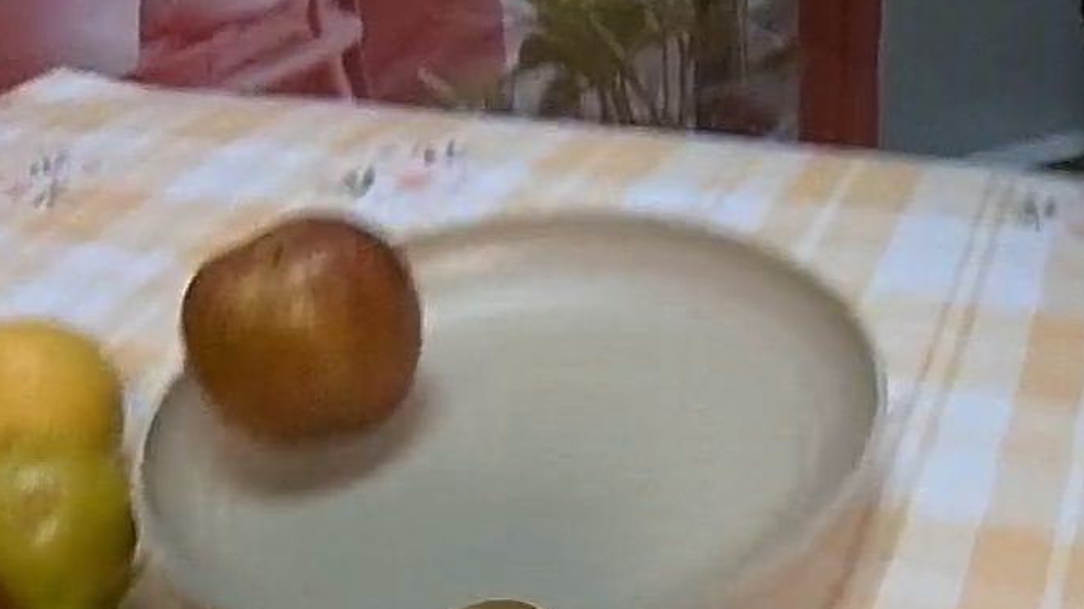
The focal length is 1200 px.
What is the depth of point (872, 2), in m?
1.03
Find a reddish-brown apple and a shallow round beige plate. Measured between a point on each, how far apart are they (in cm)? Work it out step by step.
Reddish-brown apple: at (302, 326), depth ≈ 30.7 cm
Shallow round beige plate: at (686, 448), depth ≈ 31.6 cm
Gap across the image ≈ 10.6 cm
Depth gap = 31.6 − 30.7 = 0.9 cm
Distance = √(gap across the image² + depth gap²) = √(10.6² + 0.9²) = 10.6 cm
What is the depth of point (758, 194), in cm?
44.6
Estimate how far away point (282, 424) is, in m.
0.32
